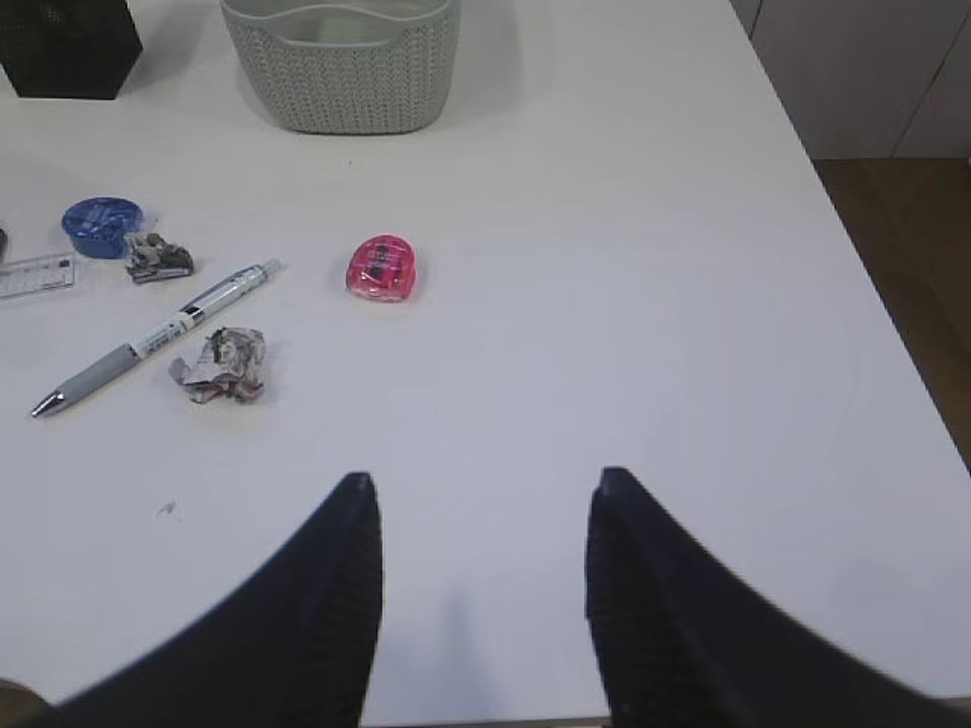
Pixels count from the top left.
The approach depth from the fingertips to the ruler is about 314 millimetres.
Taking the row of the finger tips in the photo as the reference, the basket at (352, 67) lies above it.
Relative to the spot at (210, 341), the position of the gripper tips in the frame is lower.
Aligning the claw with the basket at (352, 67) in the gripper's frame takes 73 millimetres left and 32 millimetres up.
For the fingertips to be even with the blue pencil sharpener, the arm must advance 337 millimetres.
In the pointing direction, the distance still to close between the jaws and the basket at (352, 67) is 404 millimetres.
